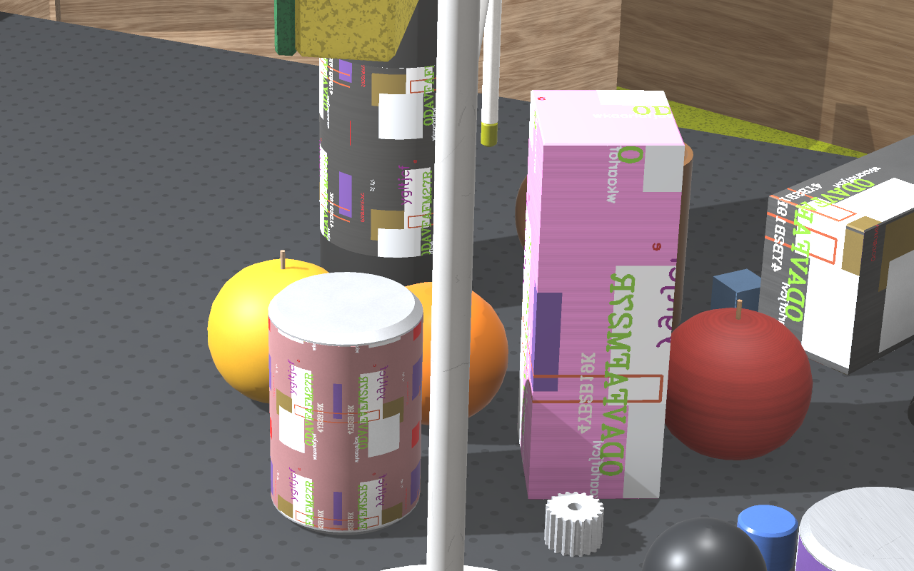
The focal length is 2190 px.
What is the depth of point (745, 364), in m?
1.093
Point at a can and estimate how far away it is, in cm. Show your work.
Pixel: (345, 402)
Edge pixels: (345, 272), (345, 534)
Span in pixels = 534 - 272 = 262 px
True span ≈ 12.7 cm
Depth = focal length × true span / span in pixels = 2190 × 12.7 / 262 = 106.2 cm
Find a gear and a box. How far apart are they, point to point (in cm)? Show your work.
Gear: at (573, 524), depth ≈ 104.1 cm
Box: at (598, 291), depth ≈ 104.6 cm
Difference across the image ≈ 11.1 cm
Depth difference = 104.6 - 104.1 = 0.5 cm
Distance = √(difference across the image² + depth difference²) = √(11.1² + 0.5²) = 11.1 cm
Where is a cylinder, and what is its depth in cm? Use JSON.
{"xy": [771, 534], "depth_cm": 102.7}
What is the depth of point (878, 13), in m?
3.756
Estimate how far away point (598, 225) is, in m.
1.031
